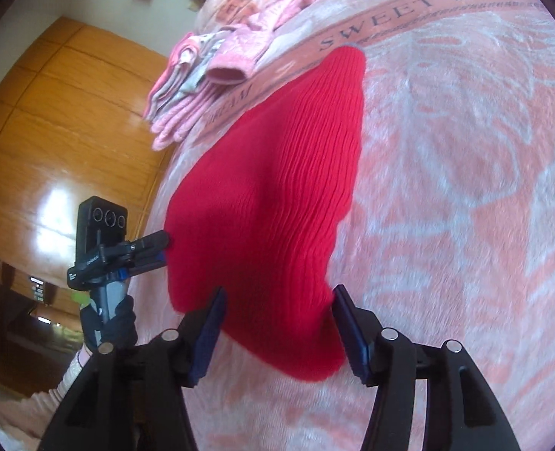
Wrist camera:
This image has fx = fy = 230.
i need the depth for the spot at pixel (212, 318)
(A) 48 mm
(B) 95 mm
B
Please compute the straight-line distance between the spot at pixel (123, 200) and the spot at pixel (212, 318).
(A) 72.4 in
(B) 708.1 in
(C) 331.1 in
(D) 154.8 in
A
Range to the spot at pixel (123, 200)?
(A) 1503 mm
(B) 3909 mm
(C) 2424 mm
A
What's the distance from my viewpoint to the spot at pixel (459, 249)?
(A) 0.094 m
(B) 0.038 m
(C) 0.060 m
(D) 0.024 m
A
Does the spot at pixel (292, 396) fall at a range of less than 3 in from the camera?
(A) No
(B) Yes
A
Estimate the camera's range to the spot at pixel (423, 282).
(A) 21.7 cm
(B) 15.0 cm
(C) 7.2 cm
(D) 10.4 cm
D
